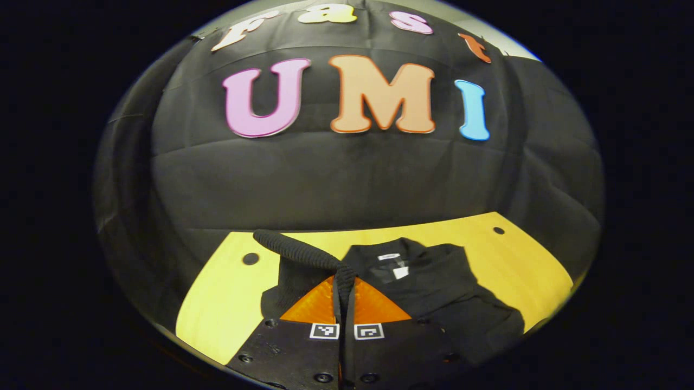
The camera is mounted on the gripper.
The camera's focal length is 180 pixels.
Q: Guess how far the spot at pixel (350,176) is from the lens. Tell me briefly.
A: 51.2 cm, roughly.
Q: Let me know the depth of the spot at pixel (474,124). Tell me briefly.
A: Close to 46.8 cm.
Q: Given 120 cm, is the spot at pixel (243,232) nearer the camera than that? Write 1 for yes and 0 for no.
A: 1
Q: Distance of the spot at pixel (364,149) from camera < 60 cm? Write 1 for yes and 0 for no.
A: 1
